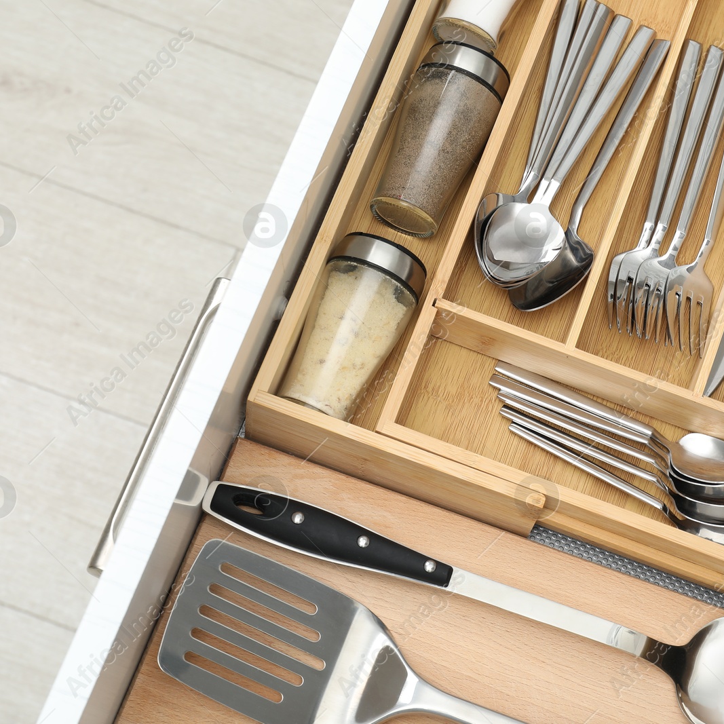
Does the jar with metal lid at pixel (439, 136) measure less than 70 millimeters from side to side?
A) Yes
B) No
A

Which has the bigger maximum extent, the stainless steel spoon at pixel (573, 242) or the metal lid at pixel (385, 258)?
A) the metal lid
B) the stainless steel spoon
B

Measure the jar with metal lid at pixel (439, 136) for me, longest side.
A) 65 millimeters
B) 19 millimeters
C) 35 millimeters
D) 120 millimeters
D

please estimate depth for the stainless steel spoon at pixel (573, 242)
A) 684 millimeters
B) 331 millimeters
A

